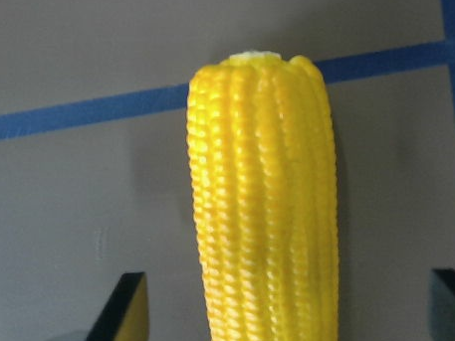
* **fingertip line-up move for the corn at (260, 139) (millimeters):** left: 9, up: 52
